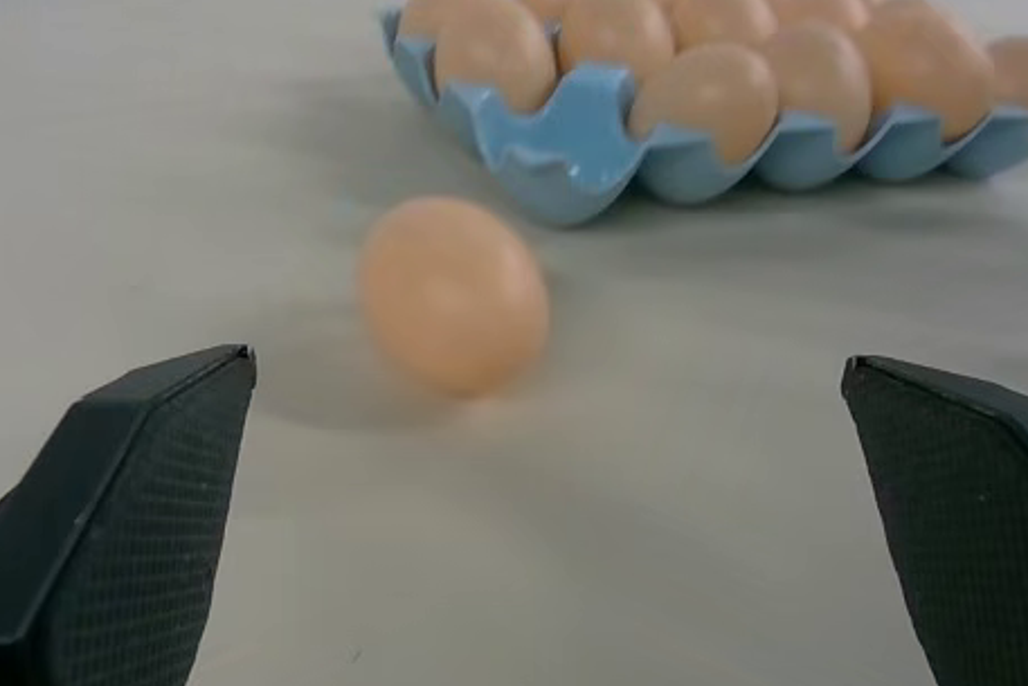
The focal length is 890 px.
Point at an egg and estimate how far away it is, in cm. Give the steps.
Pixel: (711, 91)
Endpoints: (648, 81), (776, 116)
Apparent span = sqrt((776 - 648)^2 + (116 - 81)^2) = 133 px
Physical span ≈ 4.1 cm
Distance from the camera = focal length * physical span / apparent span = 890 * 4.1 / 133 = 27.4 cm
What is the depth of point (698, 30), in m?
0.32
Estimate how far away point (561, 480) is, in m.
0.18
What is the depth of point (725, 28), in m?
0.31
